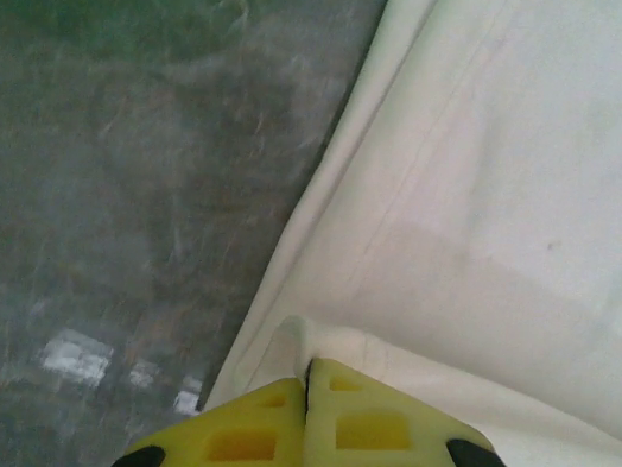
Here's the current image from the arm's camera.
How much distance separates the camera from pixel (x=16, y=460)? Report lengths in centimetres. Pixel (x=16, y=460) appears at a camera distance of 14.1 cm.
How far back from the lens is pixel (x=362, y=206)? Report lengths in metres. The range from the camera to pixel (x=362, y=206) is 0.137 m.
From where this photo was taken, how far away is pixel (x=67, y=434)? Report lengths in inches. The camera sees pixel (x=67, y=434) at a depth of 5.6 in.
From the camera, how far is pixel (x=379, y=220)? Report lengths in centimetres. The distance between the lens and pixel (x=379, y=220) is 13.9 cm.
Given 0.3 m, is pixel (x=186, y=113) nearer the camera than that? yes
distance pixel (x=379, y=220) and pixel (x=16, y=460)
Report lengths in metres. A string stretched from pixel (x=379, y=220) to pixel (x=16, y=460) would measure 0.132 m.
